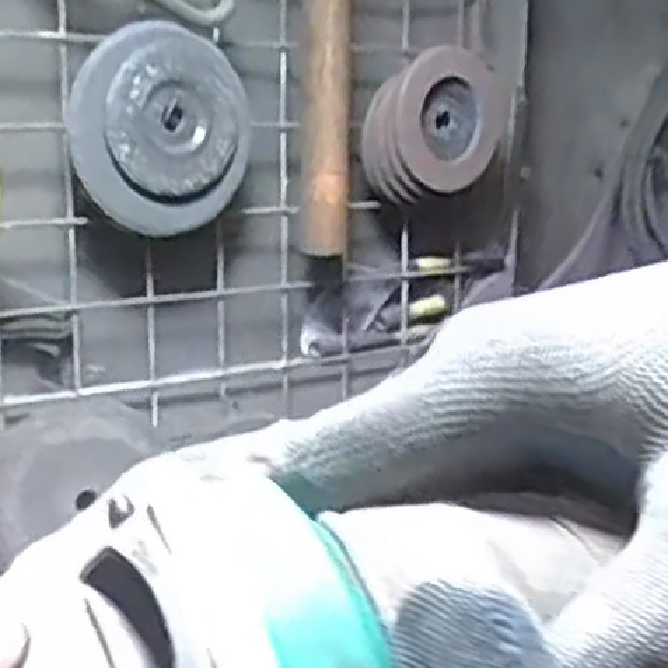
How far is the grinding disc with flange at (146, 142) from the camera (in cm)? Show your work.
Edge pixels: (153, 20), (153, 238)
True size ~ 13.5 cm
Size in pixels = 238 - 20 = 218 px
Focal length ~ 1090 px
Distance = focal length * true size / size in pixels = 1090 * 13.5 / 218 = 67.5 cm
